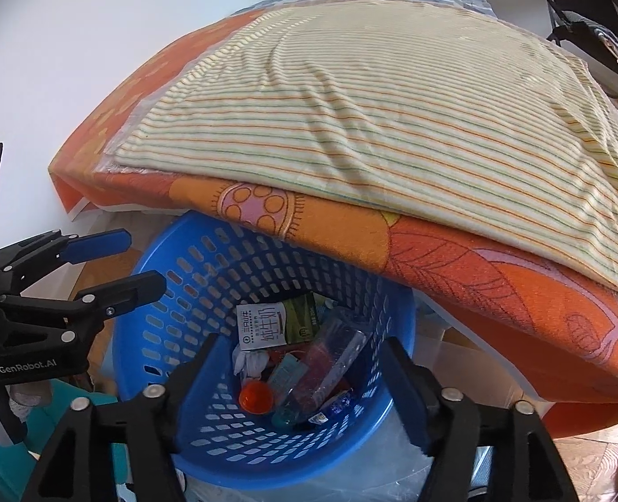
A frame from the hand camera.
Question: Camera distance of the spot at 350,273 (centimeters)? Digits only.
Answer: 28.8

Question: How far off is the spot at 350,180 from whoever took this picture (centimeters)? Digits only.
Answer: 14.5

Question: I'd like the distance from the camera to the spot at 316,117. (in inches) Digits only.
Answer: 6.9

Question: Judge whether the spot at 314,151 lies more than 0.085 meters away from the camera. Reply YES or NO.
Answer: YES

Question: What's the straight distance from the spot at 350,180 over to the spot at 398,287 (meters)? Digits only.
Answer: 0.077

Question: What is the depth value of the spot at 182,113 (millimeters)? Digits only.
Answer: 236

